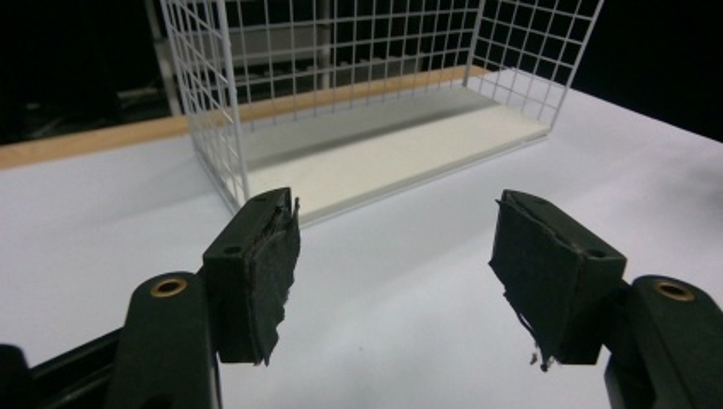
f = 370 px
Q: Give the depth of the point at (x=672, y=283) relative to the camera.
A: approximately 6.8cm
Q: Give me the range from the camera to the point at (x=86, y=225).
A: approximately 29.4cm
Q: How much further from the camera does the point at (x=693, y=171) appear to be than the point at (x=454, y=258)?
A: approximately 14.2cm
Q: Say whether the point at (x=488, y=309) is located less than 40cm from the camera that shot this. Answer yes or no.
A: yes
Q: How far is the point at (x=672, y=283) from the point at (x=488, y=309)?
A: approximately 19.9cm
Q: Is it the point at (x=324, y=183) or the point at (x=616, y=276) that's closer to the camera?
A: the point at (x=616, y=276)
